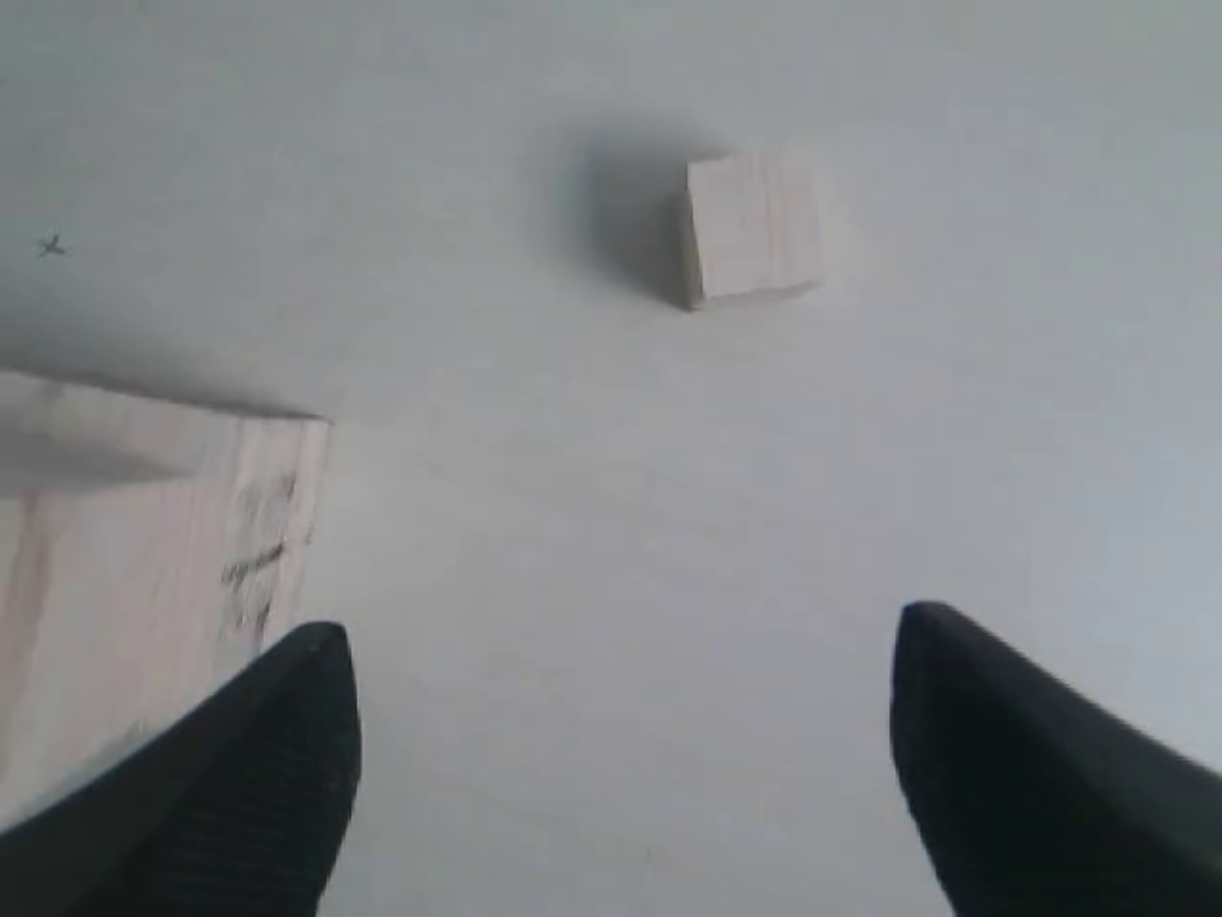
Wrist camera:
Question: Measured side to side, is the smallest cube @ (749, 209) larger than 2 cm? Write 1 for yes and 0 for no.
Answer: 1

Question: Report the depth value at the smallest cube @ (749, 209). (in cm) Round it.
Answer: Looks like 29 cm.

